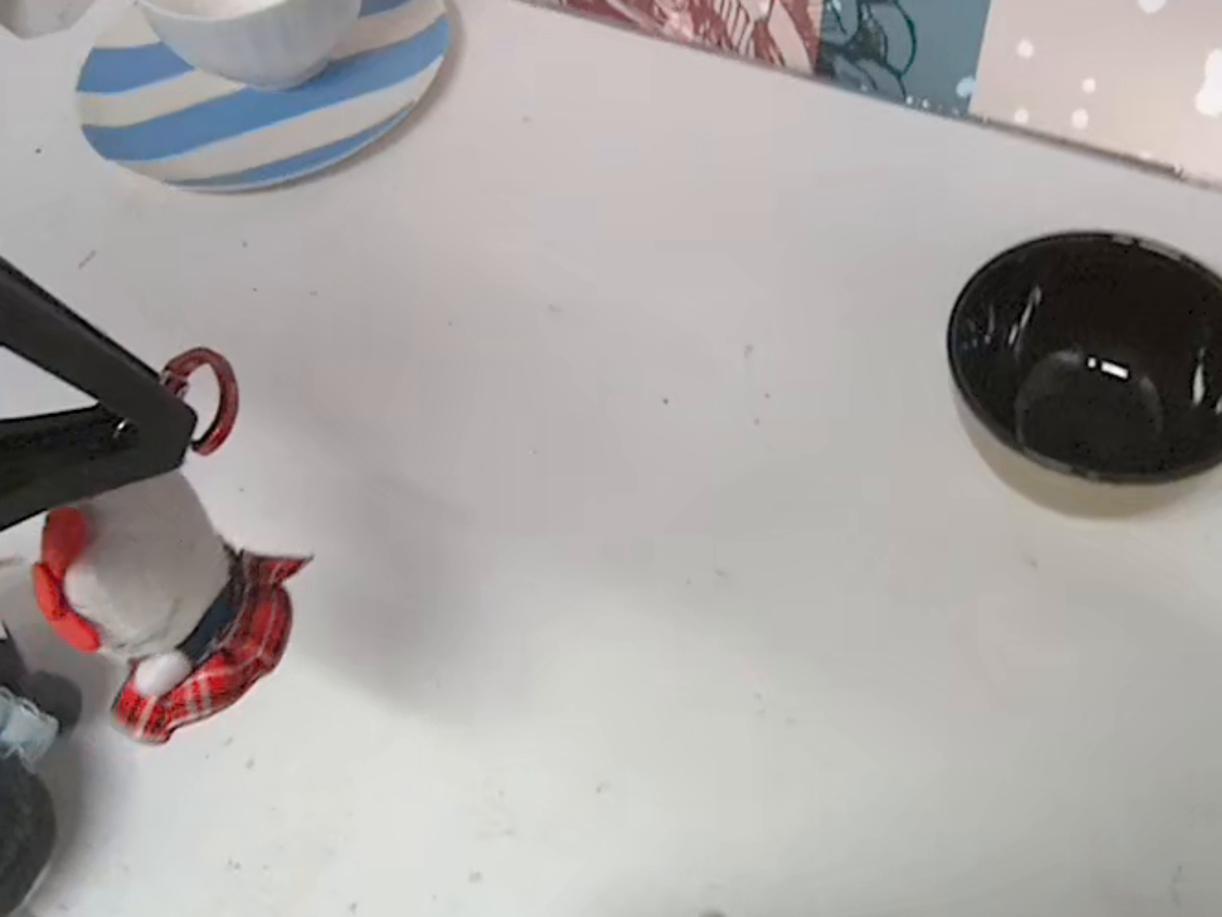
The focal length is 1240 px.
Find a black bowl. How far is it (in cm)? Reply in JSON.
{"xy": [1114, 364], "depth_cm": 48.2}
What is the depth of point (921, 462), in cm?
49.8
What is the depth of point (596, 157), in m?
0.62
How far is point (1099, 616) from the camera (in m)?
0.45
